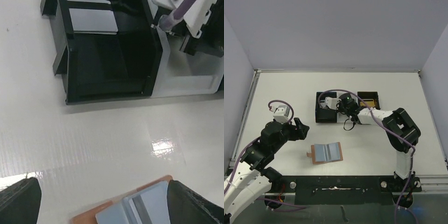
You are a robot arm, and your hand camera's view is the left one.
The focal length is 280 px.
Prompt: Is it a move to the right to line the TCP up with the silver card at <90, 21>? Write 1 for yes and 0 for no.
Response: 0

Prompt: How far ahead of your fingertips is the silver card at <90, 21>, counting only the way the gripper faces? Round it.
Response: 31 cm

